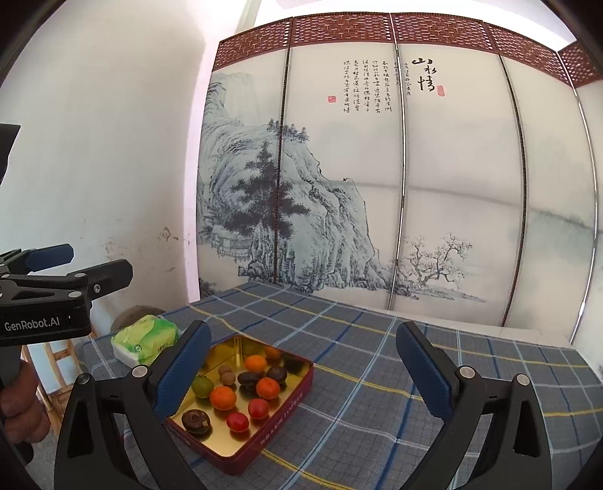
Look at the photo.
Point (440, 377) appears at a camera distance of 2.6 inches.
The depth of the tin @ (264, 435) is 8.8 inches.
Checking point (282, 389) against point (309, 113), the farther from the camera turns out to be point (309, 113).
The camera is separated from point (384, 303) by 33.7 inches.
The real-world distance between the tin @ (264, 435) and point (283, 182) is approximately 34.4 inches.
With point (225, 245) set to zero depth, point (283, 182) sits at -6.6 inches.
